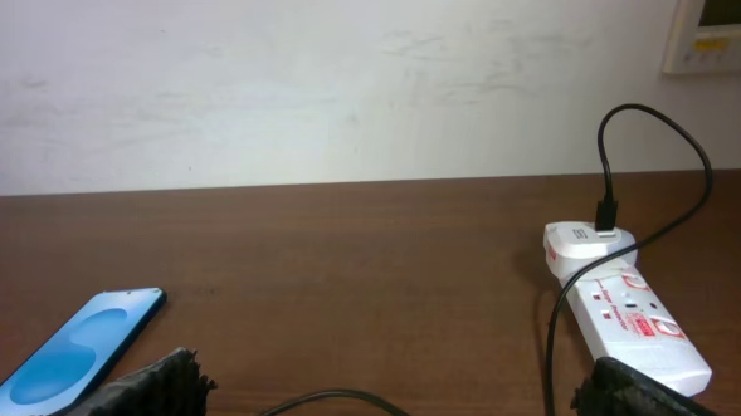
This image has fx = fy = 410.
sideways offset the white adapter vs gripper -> right 16.9cm
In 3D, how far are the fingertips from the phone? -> approx. 35.4cm
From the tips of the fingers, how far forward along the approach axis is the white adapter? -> approx. 16.2cm
